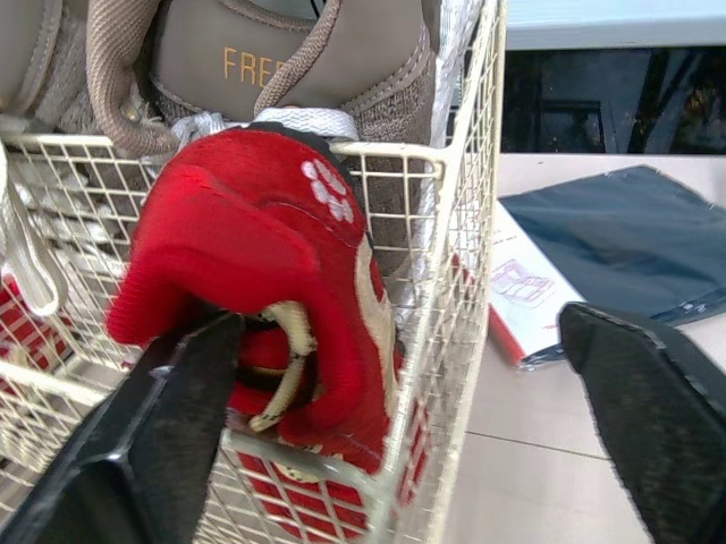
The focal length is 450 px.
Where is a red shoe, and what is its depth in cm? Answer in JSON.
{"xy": [251, 227], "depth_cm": 8.0}
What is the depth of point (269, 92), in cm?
12.9
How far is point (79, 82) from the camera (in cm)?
16.2
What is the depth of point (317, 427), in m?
0.094
